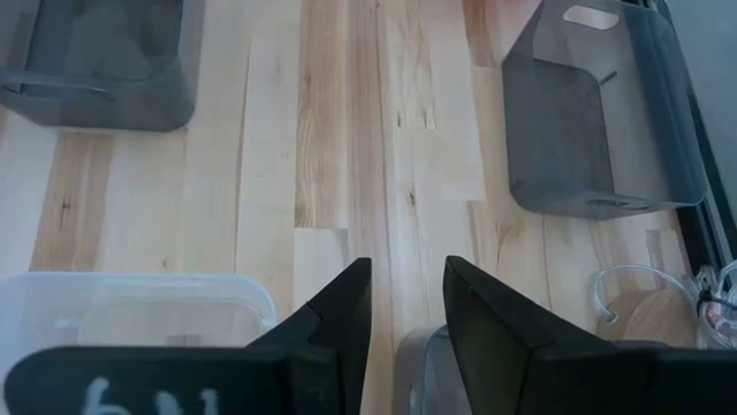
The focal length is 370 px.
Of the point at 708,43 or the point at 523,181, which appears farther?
the point at 708,43

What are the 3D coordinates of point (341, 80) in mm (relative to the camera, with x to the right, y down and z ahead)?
(-29, -123, 356)

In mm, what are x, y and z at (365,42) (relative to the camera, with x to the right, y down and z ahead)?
(-6, -167, 375)

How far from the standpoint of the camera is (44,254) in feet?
0.866

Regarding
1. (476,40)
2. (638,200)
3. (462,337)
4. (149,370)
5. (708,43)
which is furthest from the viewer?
(708,43)

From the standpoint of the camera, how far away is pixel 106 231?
0.277 meters

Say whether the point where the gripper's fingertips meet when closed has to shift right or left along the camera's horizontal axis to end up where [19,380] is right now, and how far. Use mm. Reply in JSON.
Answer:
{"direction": "left", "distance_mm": 44}

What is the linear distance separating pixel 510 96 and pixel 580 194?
134 mm

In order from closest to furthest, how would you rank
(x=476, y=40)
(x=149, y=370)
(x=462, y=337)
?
(x=149, y=370) → (x=462, y=337) → (x=476, y=40)

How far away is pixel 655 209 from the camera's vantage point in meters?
0.320

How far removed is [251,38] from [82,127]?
0.160 meters

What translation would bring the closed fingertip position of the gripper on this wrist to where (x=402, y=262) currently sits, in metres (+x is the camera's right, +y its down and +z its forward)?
(0.016, 0.027, 0.213)

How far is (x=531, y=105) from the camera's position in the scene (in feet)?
1.135

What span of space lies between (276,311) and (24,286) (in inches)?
6.78

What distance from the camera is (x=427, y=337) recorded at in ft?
0.958

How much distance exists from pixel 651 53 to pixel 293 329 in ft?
1.496

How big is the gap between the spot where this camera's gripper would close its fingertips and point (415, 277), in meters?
0.217

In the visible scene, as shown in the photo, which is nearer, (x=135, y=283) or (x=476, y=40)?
(x=135, y=283)

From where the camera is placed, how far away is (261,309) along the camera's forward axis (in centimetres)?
28.7

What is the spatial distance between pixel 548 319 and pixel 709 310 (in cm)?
35.5

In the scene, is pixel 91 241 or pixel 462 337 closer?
pixel 462 337

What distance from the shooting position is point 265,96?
1.098ft

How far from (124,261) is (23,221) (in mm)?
74

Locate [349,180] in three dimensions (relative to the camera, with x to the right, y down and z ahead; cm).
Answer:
(-1.9, -2.5, 33.1)

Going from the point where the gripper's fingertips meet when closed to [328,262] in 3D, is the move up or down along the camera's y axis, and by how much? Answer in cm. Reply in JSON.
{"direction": "down", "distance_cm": 2.5}

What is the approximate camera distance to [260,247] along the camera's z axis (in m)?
0.299

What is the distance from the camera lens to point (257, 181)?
31.2cm
